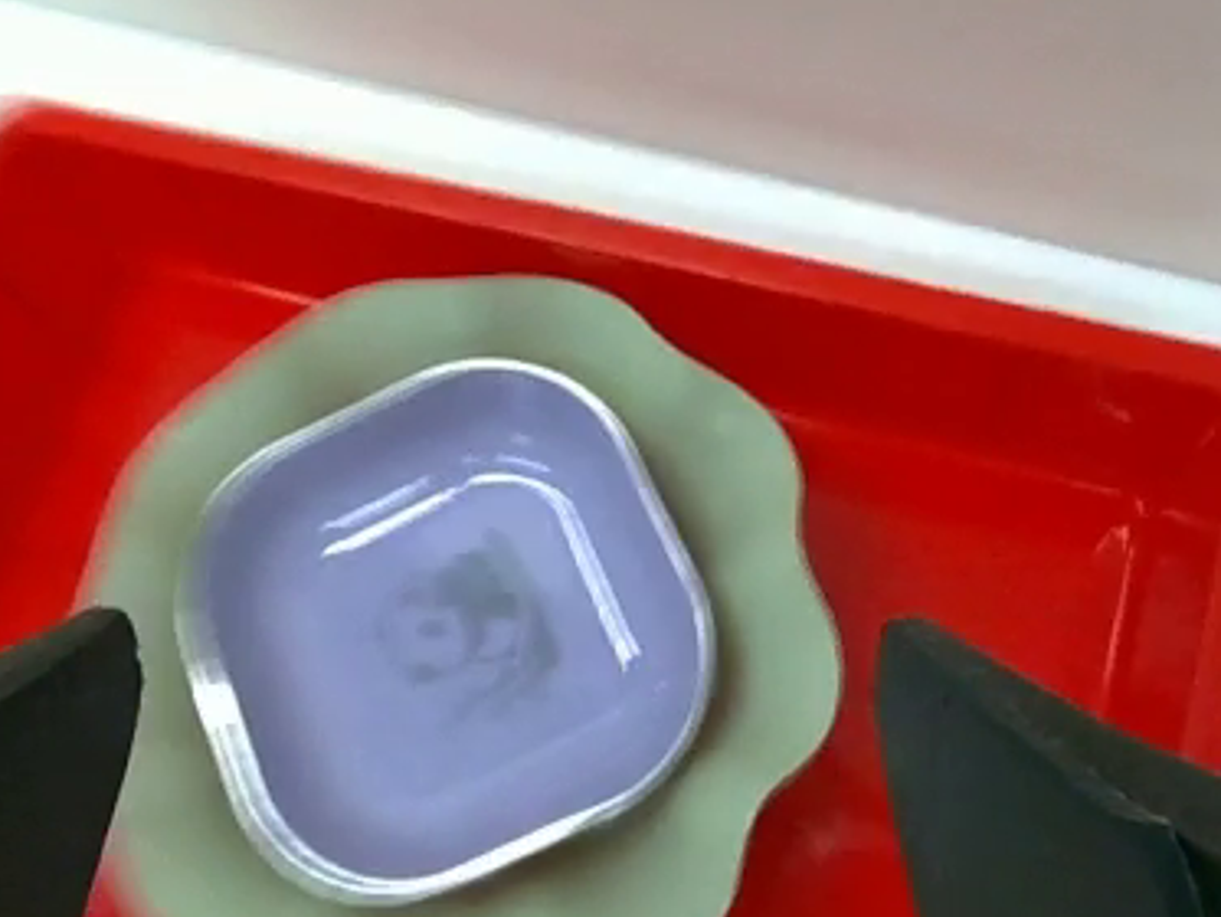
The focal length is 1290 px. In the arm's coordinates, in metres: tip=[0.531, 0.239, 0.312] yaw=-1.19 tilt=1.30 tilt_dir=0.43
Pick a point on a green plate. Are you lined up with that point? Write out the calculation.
Green plate: at (620, 905)
Where the gripper would land if lowered straight down: (666, 882)
Offset right in the image: about -0.013 m
Offset up in the image: about -0.006 m
Image right, in the arm's axes = (cos(yaw), sin(yaw)) = (cos(-1.19), sin(-1.19)) = (0.372, -0.928)
Image up, in the arm's axes = (-sin(yaw), cos(yaw)) = (0.928, 0.372)
Move = offset right * image right + offset up * image up = -0.013 * (0.372, -0.928) + (-0.006) * (0.928, 0.372) = (-0.010, 0.010) m
Goal = tip + move = (0.531, 0.239) + (-0.010, 0.010) = (0.521, 0.249) m
Distance to move = sqrt((-0.010)^2 + 0.010^2) = 0.014 m
Lined up (within 0.02 m)? 0.014 < 0.02, so yes
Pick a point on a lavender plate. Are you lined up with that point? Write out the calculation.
Lavender plate: at (443, 610)
Where the gripper would land if lowered straight down: (666, 882)
Offset right in the image: about -0.069 m
Offset up in the image: about 0.086 m
Image right, in the arm's axes = (cos(yaw), sin(yaw)) = (cos(-1.19), sin(-1.19)) = (0.372, -0.928)
Image up, in the arm's axes = (-sin(yaw), cos(yaw)) = (0.928, 0.372)
Move = offset right * image right + offset up * image up = -0.069 * (0.372, -0.928) + 0.086 * (0.928, 0.372) = (0.054, 0.096) m
Goal = tip + move = (0.531, 0.239) + (0.054, 0.096) = (0.585, 0.335) m
Distance to move = sqrt(0.054^2 + 0.096^2) = 0.110 m
Lined up (within 0.02 m)? 0.110 >= 0.02, so no
